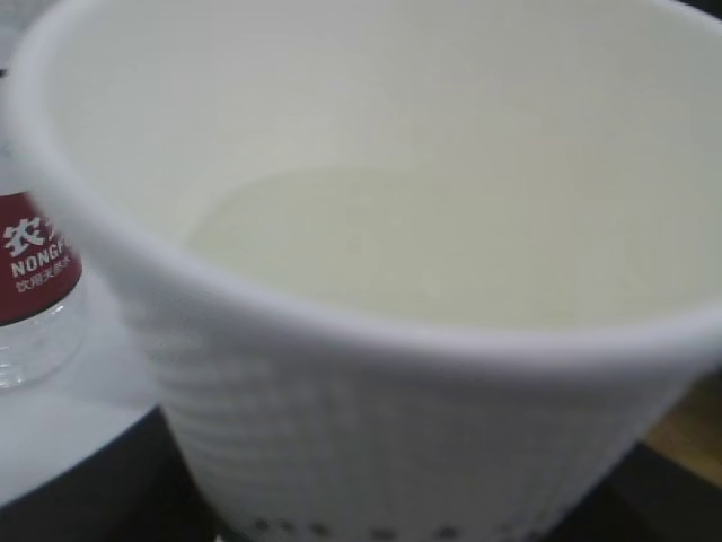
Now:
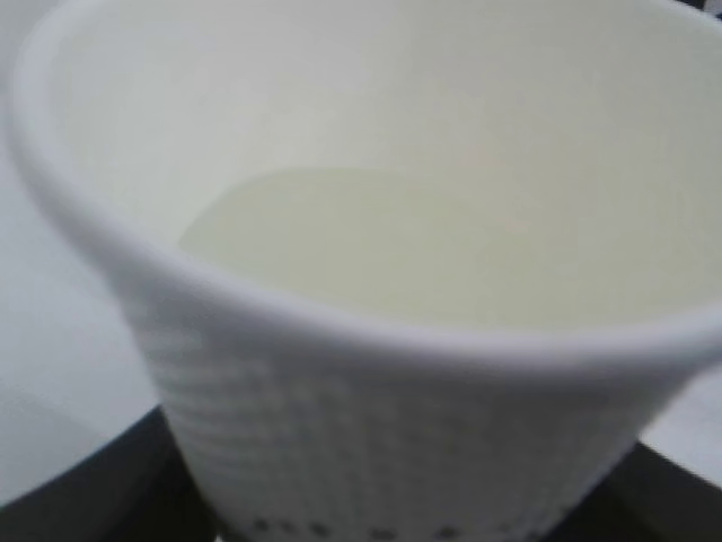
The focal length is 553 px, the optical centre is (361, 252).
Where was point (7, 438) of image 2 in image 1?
out of view
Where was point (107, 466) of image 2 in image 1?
on the gripper
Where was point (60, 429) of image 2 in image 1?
out of view
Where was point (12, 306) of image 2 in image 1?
out of view
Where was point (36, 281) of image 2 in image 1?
out of view
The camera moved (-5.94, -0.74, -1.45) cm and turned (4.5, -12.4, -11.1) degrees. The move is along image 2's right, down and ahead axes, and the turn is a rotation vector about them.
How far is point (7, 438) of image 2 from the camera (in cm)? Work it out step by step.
Same point in image 1: out of view, so can't triangulate
Estimated depth ≈ 20.0 cm
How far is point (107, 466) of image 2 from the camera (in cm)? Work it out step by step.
Same point in image 1: it moves with the camera, so can't triangulate
Estimated depth ≈ 7.5 cm
